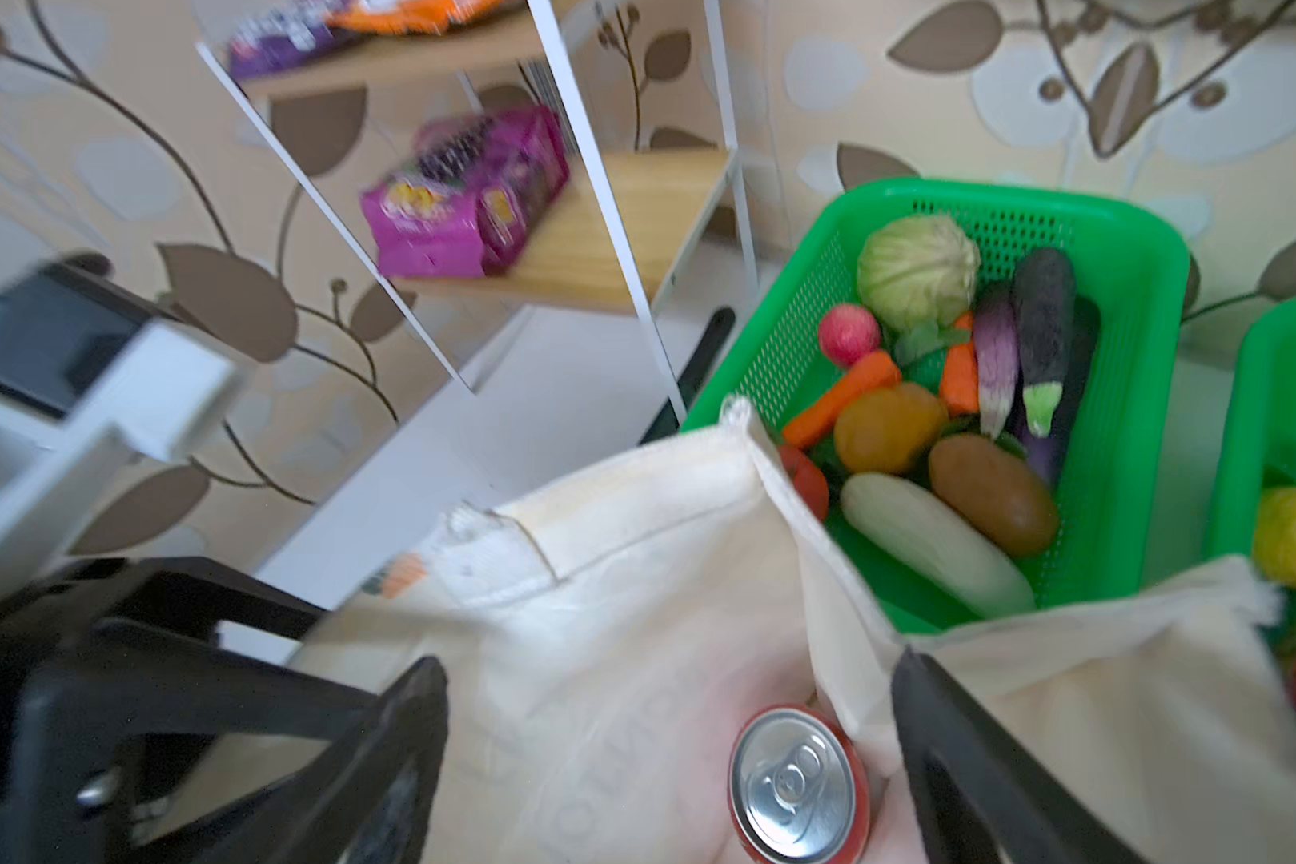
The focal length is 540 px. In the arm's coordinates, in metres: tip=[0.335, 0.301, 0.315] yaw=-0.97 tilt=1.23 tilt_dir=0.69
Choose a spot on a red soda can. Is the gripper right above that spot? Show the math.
Red soda can: at (799, 787)
Where the gripper would land: (774, 821)
Offset right in the image ≈ 0.012 m
Offset up in the image ≈ 0.011 m
Image right, in the arm's axes = (cos(yaw), sin(yaw)) = (cos(-0.97), sin(-0.97)) = (0.565, -0.825)
Image up, in the arm's axes = (-sin(yaw), cos(yaw)) = (0.825, 0.565)
Move = offset right × image right + offset up × image up = 0.012 × (0.565, -0.825) + 0.011 × (0.825, 0.565) = (0.016, -0.004) m
Target = tip + move = (0.335, 0.301) + (0.016, -0.004) = (0.351, 0.297) m
Distance to move = √(0.016² + (-0.004)²) = 0.016 m
Lined up (within 0.02 m)? 0.016 < 0.02, so yes
